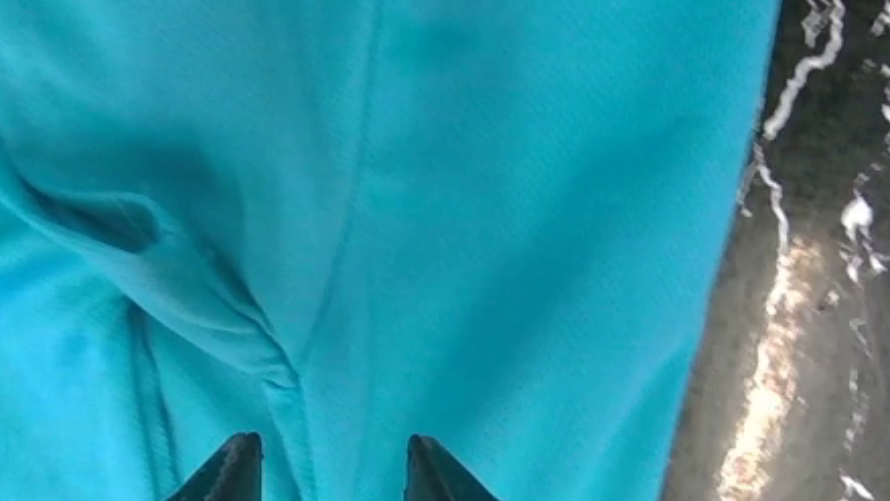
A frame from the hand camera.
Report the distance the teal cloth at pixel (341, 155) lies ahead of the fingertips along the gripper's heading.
Approx. 6.1 cm.
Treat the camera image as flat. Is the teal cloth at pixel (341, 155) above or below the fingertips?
Above.
